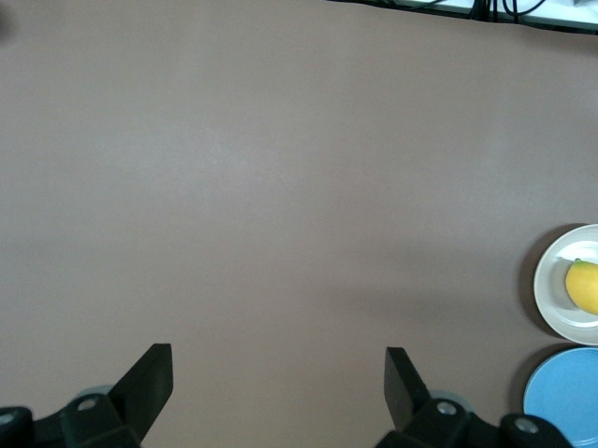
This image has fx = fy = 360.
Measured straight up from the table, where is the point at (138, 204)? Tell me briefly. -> Its height is 0.000 metres.
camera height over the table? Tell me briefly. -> The camera is at 0.612 metres.
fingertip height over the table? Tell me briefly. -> The tips are 0.451 metres up.
